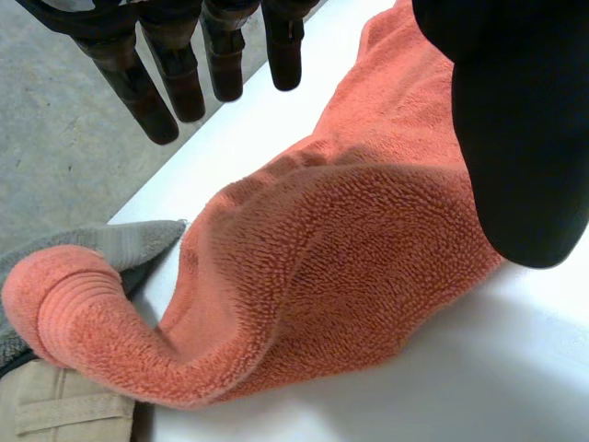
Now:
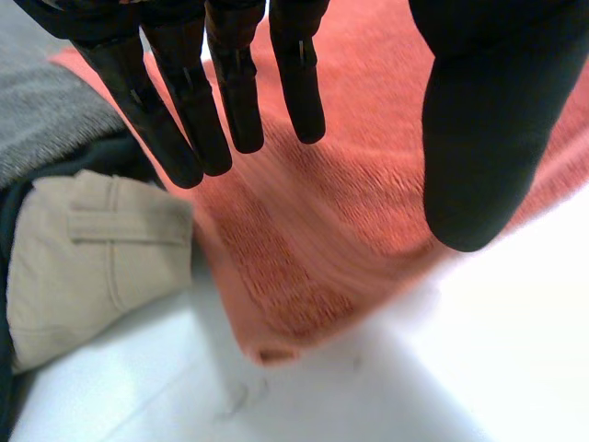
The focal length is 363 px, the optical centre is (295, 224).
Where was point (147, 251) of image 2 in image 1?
[93, 431]
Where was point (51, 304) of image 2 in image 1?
out of view
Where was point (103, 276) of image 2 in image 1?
out of view
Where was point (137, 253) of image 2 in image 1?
[83, 436]
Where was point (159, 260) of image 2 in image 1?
[106, 437]
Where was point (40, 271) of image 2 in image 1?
out of view
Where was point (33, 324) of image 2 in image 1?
out of view
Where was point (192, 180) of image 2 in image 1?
moved
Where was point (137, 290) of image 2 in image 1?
out of view
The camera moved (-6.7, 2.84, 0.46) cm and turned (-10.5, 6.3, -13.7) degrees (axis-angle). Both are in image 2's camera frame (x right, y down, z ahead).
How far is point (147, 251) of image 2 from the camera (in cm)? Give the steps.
Same point in image 1: (93, 431)
Lens distortion: small
Without the rotation = (93, 431) rotated by (10.5, -6.3, 13.7) degrees = (18, 306)
Disparity in x = 18 - 147 = -129 px
Pixels from centre = 18 - 295 = -277 px
Depth = (focal length · move right - pixels from centre · move ahead) / disparity = (363 · (-6.7) - (-277) · 0.46) / (-129) = (-2432.1 - (-127.42)) / (-129) = -2304.68 / (-129) = 17.9 cm
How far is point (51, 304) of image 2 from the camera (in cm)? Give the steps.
Same point in image 1: out of view, so can't triangulate
Depth by eye ≈ 18.0 cm
